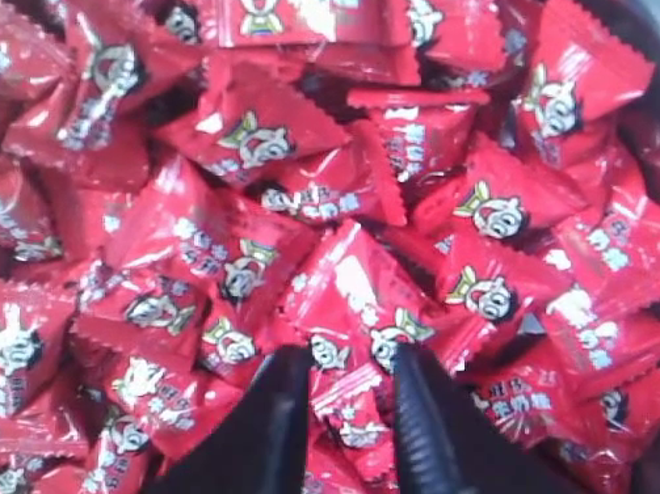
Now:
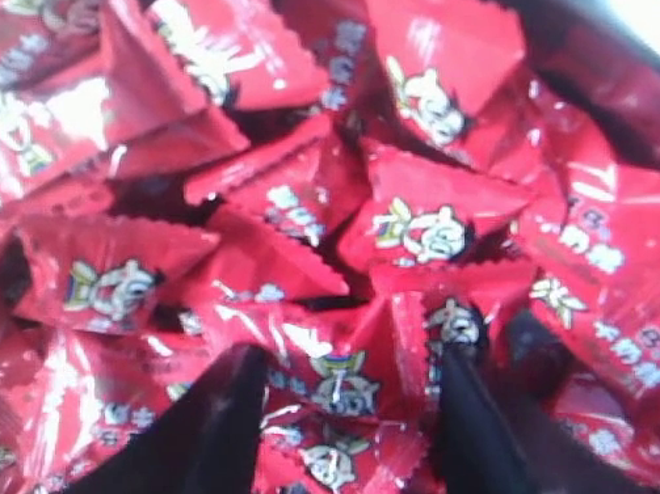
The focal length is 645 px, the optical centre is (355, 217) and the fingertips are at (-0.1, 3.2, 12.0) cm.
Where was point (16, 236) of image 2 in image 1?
[192, 73]
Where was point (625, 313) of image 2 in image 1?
[610, 306]
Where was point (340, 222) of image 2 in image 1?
[434, 173]
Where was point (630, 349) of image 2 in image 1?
[591, 338]
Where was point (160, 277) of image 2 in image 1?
[293, 150]
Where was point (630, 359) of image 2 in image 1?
[588, 345]
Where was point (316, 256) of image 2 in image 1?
[398, 188]
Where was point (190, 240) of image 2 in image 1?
[330, 132]
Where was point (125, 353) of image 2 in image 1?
[220, 200]
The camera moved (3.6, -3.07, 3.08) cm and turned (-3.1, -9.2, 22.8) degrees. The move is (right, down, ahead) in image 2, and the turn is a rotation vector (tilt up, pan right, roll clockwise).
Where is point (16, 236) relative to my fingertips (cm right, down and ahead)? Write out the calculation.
In image 1: (192, 73)
Lens distortion: small
Corrected for the turn = (192, 73) rotated by (3.1, 9.2, -22.8) degrees = (247, 95)
Parallax in x = 247 - 16 = 231 px
Pixels from centre = 247 - 355 = -108 px
Depth = (focal length · move right - pixels from centre · move ahead) / parallax = (645 · 3.6 - (-108) · 3.08) / 231 = (2322 - (-332.64)) / 231 = 2654.64 / 231 = 11.5 cm
Right of the camera = (x - centre x) · depth / focal length = (16 - 355) · 11.5 / 645 = -6.0 cm
Down from the camera = (y - centre y) · depth / focal length = (236 - 217) · 11.5 / 645 = 0.3 cm
From the fingertips = (right, down, depth) - fingertips = (-6.0, 0.3, 11.5) - (-0.1, 3.2, 12.0) = (-5.9, -2.9, -0.5) cm
Is that point where the fingertips would close? no
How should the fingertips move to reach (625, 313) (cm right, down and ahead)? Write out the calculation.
In image 1: (610, 306)
Lens distortion: small
Corrected for the turn = (610, 306) rotated by (3.1, 9.2, -22.8) degrees = (745, 142)
Parallax in y = 142 - 313 = -171 px
Pixels from centre = 142 - 217 = -75 px
Depth = (focal length · move down - pixels from centre · move ahead) / parallax = (645 · (-3.07) - (-75) · 3.08) / (-171) = (-1980.15 - (-231)) / (-171) = -1749.15 / (-171) = 10.2 cm
Right of the camera = (x - centre x) · depth / focal length = (625 - 355) · 10.2 / 645 = 4.3 cm
Down from the camera = (y - centre y) · depth / focal length = (313 - 217) · 10.2 / 645 = 1.5 cm
From the fingertips = (right, down, depth) - fingertips = (4.3, 1.5, 10.2) - (-0.1, 3.2, 12.0) = (4.4, -1.7, -1.8) cm
Is that point where the fingertips would close? no
